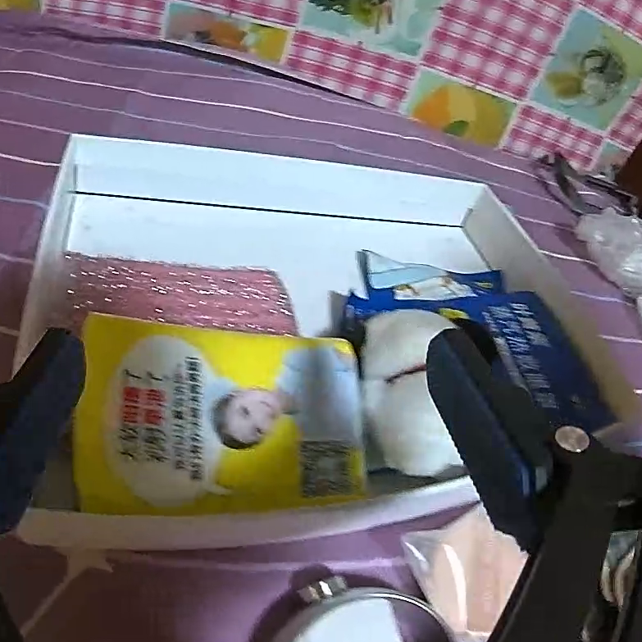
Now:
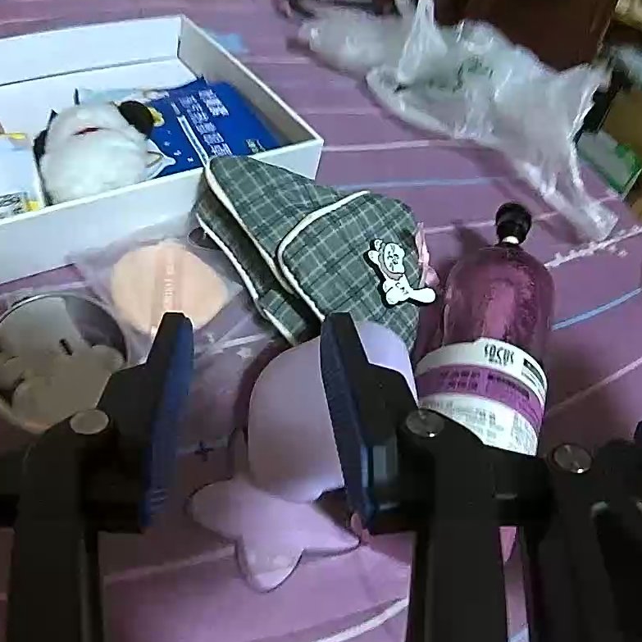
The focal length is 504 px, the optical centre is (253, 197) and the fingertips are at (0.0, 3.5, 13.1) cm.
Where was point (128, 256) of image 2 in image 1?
[446, 534]
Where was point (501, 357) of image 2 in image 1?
out of view
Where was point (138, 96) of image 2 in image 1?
[440, 284]
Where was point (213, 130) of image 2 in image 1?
[535, 368]
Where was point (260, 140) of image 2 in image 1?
[584, 397]
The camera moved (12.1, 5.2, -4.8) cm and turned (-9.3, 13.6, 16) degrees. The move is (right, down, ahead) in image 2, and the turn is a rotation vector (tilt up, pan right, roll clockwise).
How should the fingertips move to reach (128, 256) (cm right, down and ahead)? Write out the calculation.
Same point in image 1: (446, 534)
Lens distortion: too large to triangulate
Depth ≈ 22.7 cm
Right of the camera ≈ -5.8 cm
Down from the camera ≈ 2.7 cm
Offset = (right, down, depth) − fingertips = (-5.8, 2.7, 22.7) − (0.0, 3.5, 13.1) = (-5.8, -0.8, 9.6) cm
Between the fingers? no
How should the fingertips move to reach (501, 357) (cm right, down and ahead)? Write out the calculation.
Same point in image 1: out of view, so can't triangulate
Depth ≈ 15.6 cm
Right of the camera ≈ 8.7 cm
Down from the camera ≈ 5.6 cm
Offset = (right, down, depth) − fingertips = (8.7, 5.6, 15.6) − (0.0, 3.5, 13.1) = (8.7, 2.1, 2.5) cm
Between the fingers? no
